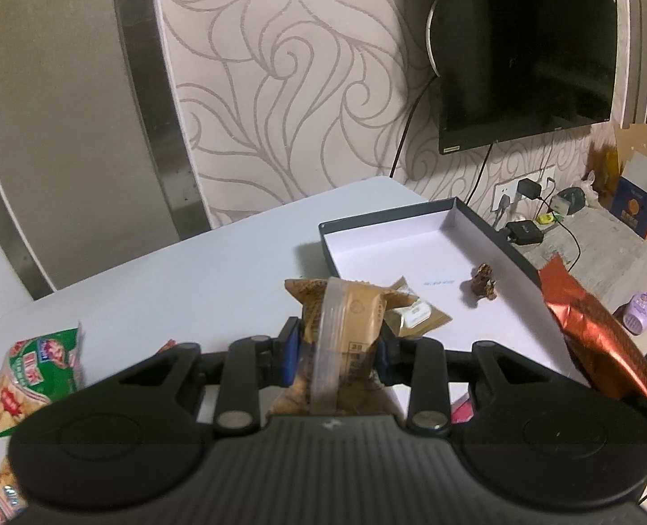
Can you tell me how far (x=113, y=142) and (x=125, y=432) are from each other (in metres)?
0.480

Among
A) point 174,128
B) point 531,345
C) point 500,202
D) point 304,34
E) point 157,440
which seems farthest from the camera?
point 500,202

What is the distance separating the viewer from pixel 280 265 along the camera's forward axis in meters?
0.380

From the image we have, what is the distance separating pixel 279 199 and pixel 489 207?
0.630m

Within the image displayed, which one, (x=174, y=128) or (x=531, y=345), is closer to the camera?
(x=531, y=345)

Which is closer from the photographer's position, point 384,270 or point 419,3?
point 384,270

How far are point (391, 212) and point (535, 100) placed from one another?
0.610m

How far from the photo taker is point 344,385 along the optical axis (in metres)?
0.114

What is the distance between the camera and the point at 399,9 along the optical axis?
1.576 feet

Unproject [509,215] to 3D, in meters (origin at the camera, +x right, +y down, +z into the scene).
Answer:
(0.596, -0.147, 0.941)

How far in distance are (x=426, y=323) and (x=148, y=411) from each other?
9.40 inches

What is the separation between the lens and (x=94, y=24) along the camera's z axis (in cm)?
28.1

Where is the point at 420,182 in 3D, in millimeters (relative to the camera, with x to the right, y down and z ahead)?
(224, -184, 730)

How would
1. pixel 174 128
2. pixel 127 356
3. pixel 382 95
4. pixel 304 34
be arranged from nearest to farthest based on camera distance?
1. pixel 127 356
2. pixel 174 128
3. pixel 304 34
4. pixel 382 95

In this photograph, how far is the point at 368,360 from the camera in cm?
11.8

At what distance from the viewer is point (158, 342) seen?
302mm

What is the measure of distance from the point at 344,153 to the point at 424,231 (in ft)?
0.978

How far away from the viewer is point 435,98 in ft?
2.029

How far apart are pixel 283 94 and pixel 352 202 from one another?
227 mm

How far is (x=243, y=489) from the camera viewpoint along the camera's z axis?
44 mm

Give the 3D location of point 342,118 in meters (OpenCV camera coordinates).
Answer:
(0.034, -0.266, 0.575)

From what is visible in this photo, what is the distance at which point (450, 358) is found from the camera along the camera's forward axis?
0.299 ft

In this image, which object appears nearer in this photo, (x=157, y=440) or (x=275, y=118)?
(x=157, y=440)
